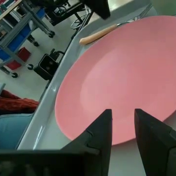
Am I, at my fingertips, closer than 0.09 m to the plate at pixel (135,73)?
no
